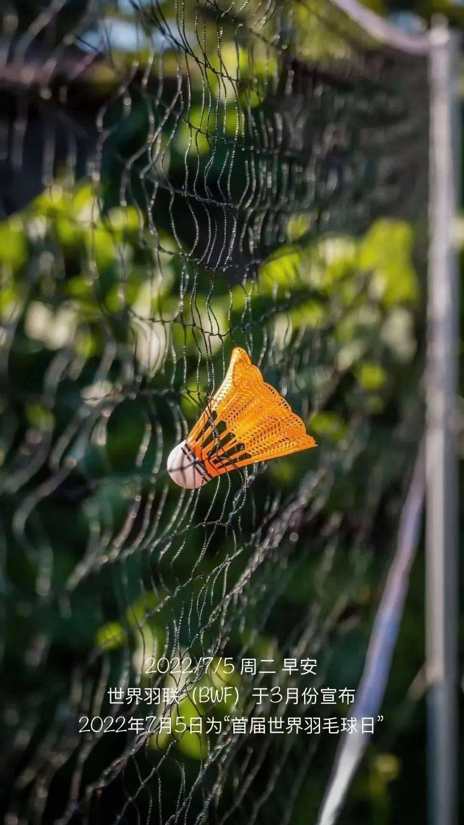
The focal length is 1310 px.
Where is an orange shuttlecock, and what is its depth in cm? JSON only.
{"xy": [237, 427], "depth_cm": 74.8}
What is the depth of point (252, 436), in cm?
75.7
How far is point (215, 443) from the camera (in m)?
0.742
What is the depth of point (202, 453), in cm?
73.9
